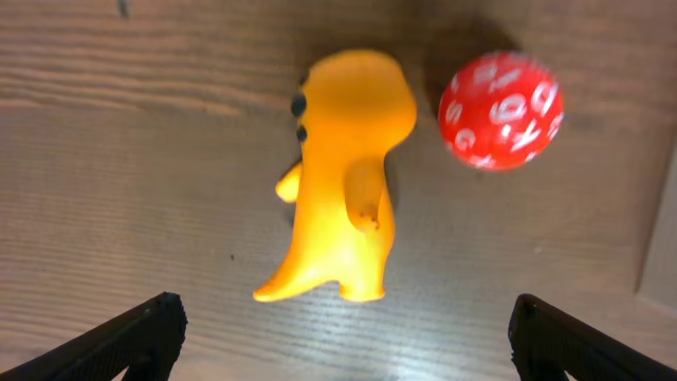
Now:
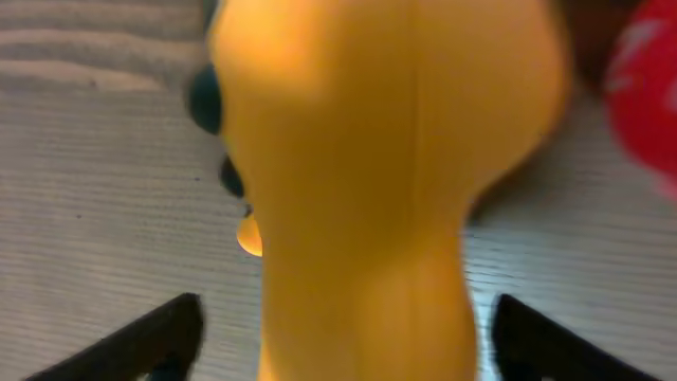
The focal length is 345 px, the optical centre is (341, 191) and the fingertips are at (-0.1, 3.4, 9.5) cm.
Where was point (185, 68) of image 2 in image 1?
[259, 105]
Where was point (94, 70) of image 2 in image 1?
[207, 103]
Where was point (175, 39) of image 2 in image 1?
[256, 92]
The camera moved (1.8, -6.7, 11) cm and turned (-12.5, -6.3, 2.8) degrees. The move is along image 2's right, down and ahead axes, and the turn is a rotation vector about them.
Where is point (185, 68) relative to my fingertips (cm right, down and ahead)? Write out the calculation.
In image 1: (259, 105)
Lens distortion: small
With the camera's turn undone = (259, 105) rotated by (12.5, 6.3, -2.8) degrees = (287, 25)
Shift in x = 287 - 185 = 102 px
Pixels from centre = 287 - 341 = -54 px
Depth = (focal length * move right - pixels from centre * move ahead) / shift = (345 * 1.8 - (-54) * 11) / 102 = (621 - (-594)) / 102 = 1215 / 102 = 11.9 cm
Right of the camera = (x - centre x) * depth / focal length = (185 - 341) * 11.9 / 345 = -5.4 cm
Down from the camera = (y - centre y) * depth / focal length = (68 - 191) * 11.9 / 345 = -4.2 cm
Offset = (right, down, depth) - fingertips = (-5.4, -4.2, 11.9) - (-0.1, 3.4, 9.5) = (-5.3, -7.6, 2.4) cm
Would closing now pinch that exact spot? no
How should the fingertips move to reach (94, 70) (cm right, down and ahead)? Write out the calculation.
In image 1: (207, 103)
Lens distortion: small
With the camera's turn undone = (207, 103) rotated by (12.5, 6.3, -2.8) degrees = (234, 28)
Shift in x = 234 - 94 = 140 px
Pixels from centre = 234 - 341 = -107 px
Depth = (focal length * move right - pixels from centre * move ahead) / shift = (345 * 1.8 - (-107) * 11) / 140 = (621 - (-1177)) / 140 = 1798 / 140 = 12.8 cm
Right of the camera: about -9.3 cm
Down from the camera: about -4.6 cm
Offset = (right, down, depth) - fingertips = (-9.3, -4.6, 12.8) - (-0.1, 3.4, 9.5) = (-9.2, -8.0, 3.3) cm
Would closing now pinch that exact spot? no
